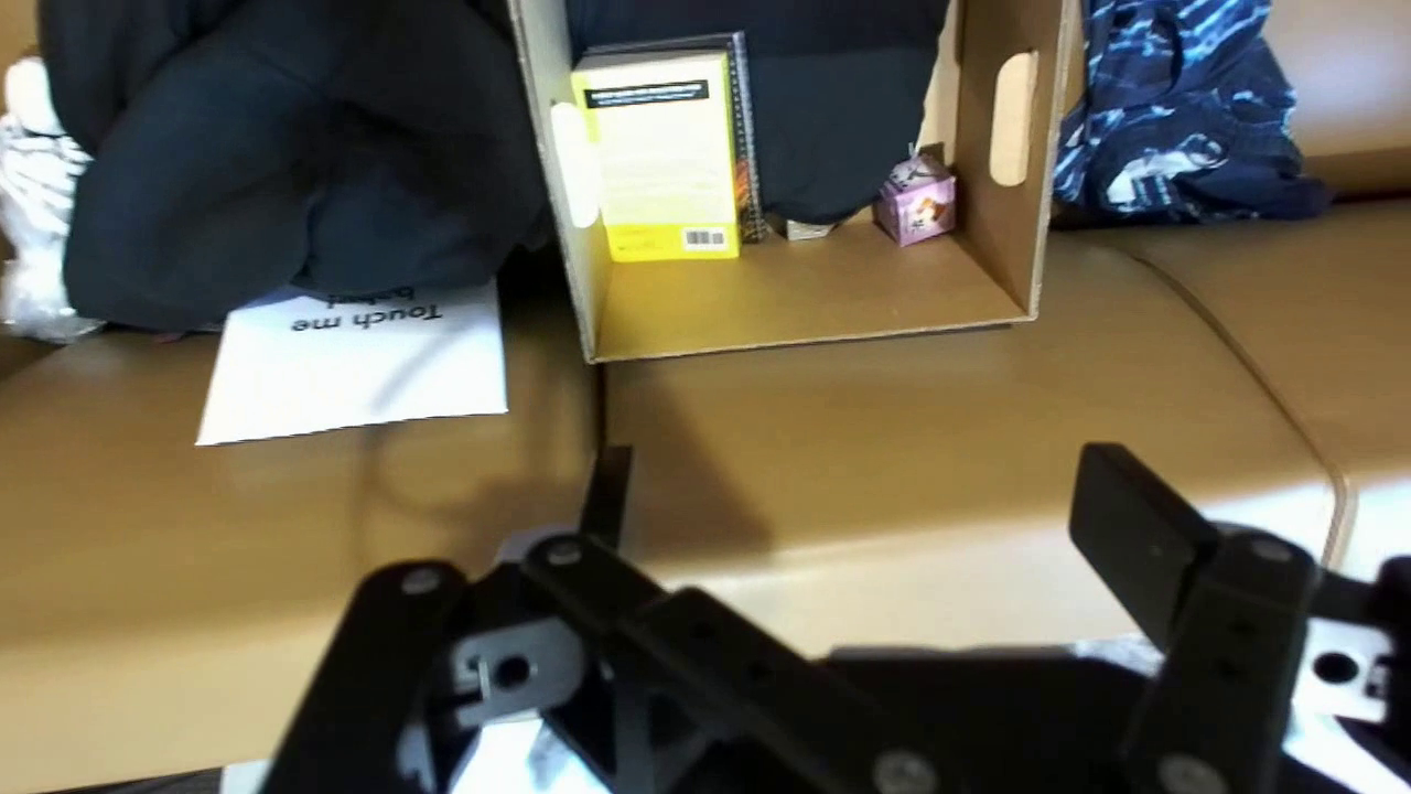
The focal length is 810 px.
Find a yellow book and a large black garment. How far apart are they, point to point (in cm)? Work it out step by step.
Yellow book: at (661, 156), depth ≈ 78.4 cm
Large black garment: at (310, 165), depth ≈ 65.5 cm
Offset across the image ≈ 28.1 cm
Depth offset = 78.4 − 65.5 = 12.9 cm
Distance = √(offset across the image² + depth offset²) = √(28.1² + 12.9²) = 30.9 cm
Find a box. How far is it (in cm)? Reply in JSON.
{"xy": [816, 298], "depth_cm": 76.6}
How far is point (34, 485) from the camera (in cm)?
63.4
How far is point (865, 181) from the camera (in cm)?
82.3
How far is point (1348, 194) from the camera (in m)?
1.002
